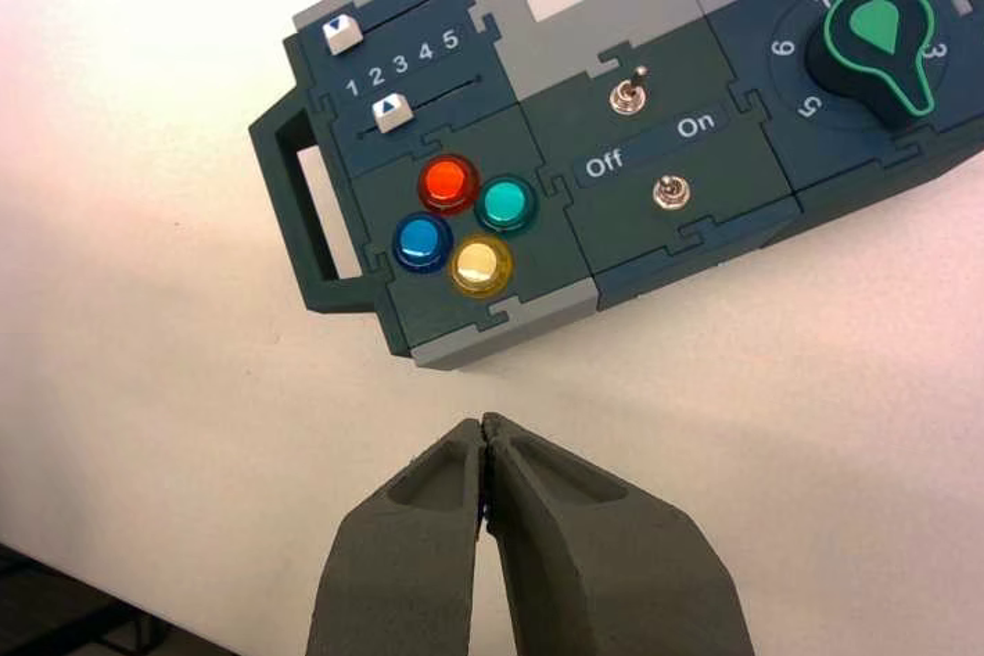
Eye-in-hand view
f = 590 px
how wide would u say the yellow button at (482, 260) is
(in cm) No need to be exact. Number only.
3
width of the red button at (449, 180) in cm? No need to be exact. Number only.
3
